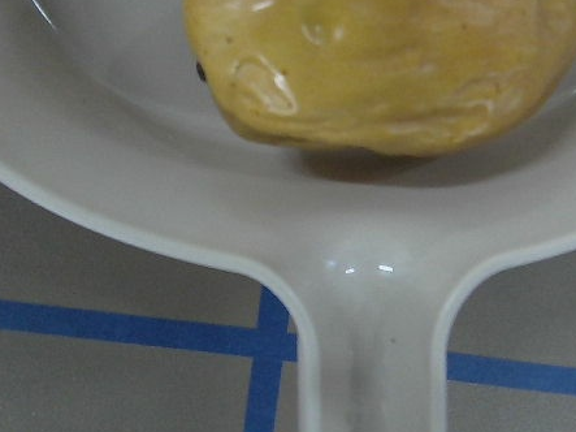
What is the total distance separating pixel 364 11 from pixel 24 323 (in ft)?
0.484

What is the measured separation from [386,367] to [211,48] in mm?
78

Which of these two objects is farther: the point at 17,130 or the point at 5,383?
the point at 5,383

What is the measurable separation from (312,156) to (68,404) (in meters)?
0.118

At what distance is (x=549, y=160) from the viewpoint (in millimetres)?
149

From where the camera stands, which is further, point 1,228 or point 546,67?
point 1,228

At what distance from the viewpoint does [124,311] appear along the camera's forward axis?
0.196 metres

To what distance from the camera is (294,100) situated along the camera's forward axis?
12.3 centimetres

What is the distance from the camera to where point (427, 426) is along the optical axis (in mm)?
129

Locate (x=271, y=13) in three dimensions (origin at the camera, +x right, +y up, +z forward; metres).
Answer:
(-0.003, 0.041, 0.121)

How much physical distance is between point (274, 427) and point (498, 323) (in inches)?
3.21

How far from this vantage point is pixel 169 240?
4.99 inches

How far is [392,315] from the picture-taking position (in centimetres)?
13.4

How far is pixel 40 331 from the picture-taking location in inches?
7.81

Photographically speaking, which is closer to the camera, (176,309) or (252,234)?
(252,234)

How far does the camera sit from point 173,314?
0.196 m

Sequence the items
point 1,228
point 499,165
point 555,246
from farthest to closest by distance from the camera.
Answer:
point 1,228
point 499,165
point 555,246

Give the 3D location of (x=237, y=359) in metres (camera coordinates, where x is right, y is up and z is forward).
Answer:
(-0.016, -0.046, 0.200)

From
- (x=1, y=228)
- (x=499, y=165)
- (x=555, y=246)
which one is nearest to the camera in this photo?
(x=555, y=246)

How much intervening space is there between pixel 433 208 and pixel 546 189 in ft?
0.088

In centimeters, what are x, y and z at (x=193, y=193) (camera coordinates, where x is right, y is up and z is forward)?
(-2.3, 0.6, 14.6)

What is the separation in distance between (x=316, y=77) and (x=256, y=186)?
40 mm

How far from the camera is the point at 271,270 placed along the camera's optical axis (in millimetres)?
127
